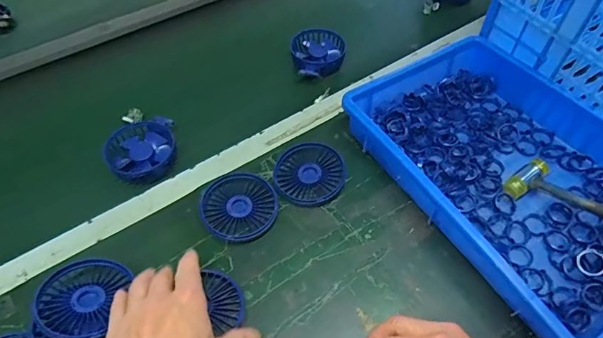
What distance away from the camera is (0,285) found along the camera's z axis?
442 millimetres

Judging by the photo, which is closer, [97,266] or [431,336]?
[431,336]

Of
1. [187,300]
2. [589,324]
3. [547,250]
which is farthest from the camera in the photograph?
[547,250]

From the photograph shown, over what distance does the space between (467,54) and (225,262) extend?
0.444 m

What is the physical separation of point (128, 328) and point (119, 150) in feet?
1.006

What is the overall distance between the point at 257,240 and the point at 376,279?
138mm

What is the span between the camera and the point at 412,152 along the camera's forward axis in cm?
52.2

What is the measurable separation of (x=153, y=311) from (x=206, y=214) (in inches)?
6.46

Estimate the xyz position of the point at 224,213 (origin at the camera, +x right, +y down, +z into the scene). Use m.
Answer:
(-0.088, 0.051, 0.477)

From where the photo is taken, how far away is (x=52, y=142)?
84.8 cm

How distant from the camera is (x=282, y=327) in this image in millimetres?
410

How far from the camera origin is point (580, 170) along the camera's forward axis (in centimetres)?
49.0

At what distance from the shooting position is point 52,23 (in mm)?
841

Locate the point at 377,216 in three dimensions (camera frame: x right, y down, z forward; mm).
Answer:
(90, 56, 483)

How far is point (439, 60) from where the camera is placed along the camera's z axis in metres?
0.581

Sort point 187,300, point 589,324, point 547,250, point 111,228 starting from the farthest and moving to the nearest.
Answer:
1. point 111,228
2. point 547,250
3. point 589,324
4. point 187,300

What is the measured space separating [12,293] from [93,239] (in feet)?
0.294

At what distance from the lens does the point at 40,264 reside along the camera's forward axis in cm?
45.7

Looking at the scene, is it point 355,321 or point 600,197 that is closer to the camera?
point 355,321

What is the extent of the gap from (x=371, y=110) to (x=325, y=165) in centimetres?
10.6

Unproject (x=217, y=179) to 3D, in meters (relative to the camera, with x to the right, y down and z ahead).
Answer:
(-0.103, 0.012, 0.510)

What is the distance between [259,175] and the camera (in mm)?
514

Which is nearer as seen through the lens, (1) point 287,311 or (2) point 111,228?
(1) point 287,311
